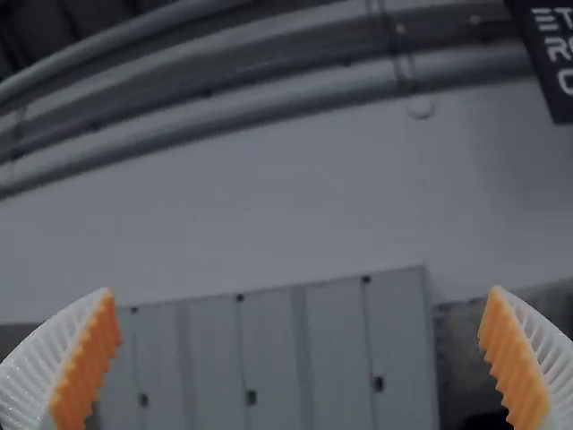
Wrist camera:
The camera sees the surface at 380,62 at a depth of 4.46 metres.
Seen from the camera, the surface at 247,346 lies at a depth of 3.84 metres.
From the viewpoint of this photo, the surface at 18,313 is 4.80 metres away.
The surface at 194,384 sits 3.89 metres from the camera.
